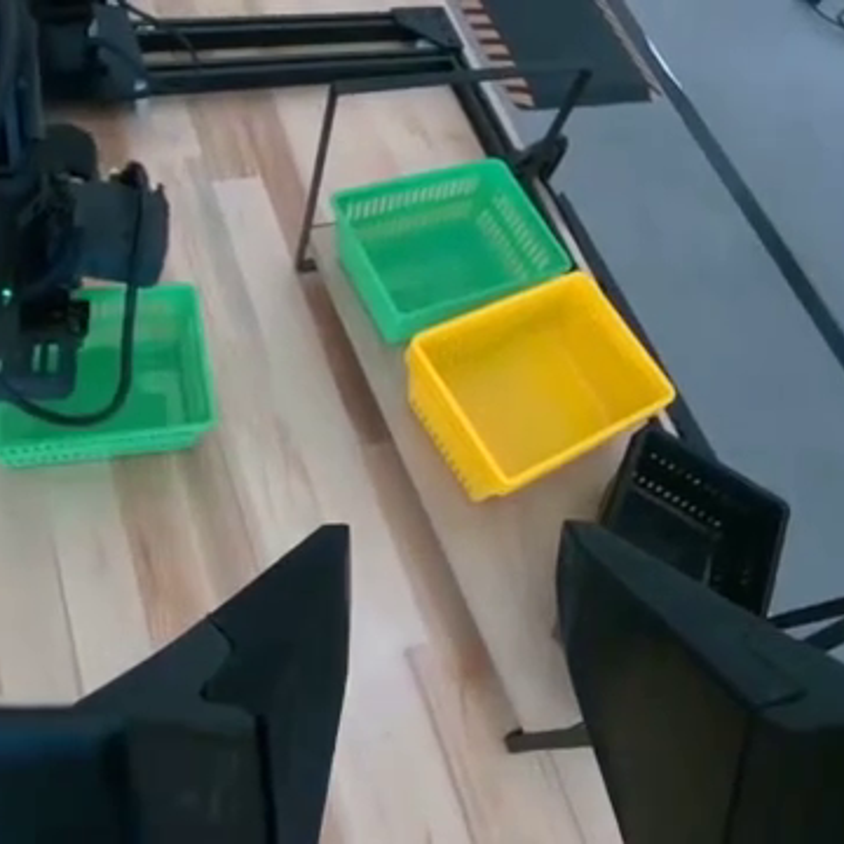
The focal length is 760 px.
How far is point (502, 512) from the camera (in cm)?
55.8
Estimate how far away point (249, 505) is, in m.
0.532
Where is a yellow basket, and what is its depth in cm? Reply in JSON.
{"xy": [538, 378], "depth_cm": 57.2}
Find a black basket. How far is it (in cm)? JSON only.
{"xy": [683, 505], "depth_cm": 53.5}
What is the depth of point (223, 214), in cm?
63.9
